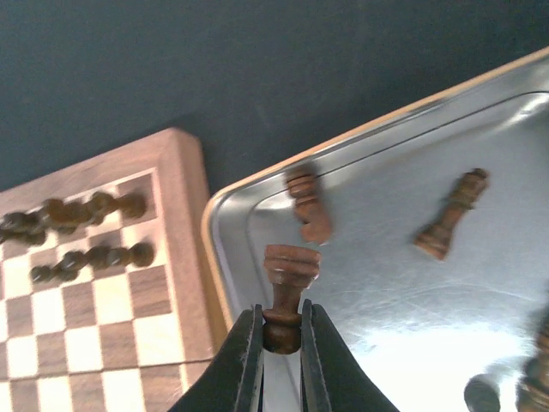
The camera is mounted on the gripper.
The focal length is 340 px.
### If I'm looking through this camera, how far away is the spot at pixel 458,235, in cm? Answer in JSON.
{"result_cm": 17.1}

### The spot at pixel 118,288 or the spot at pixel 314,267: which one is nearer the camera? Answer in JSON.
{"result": "spot at pixel 314,267"}

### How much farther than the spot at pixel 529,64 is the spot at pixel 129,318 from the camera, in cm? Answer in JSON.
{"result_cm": 9.1}

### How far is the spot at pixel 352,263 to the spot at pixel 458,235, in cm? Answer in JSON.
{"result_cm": 5.6}

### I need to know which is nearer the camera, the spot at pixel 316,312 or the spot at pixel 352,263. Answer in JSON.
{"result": "spot at pixel 316,312"}

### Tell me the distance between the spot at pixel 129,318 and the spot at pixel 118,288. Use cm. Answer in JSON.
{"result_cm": 2.1}

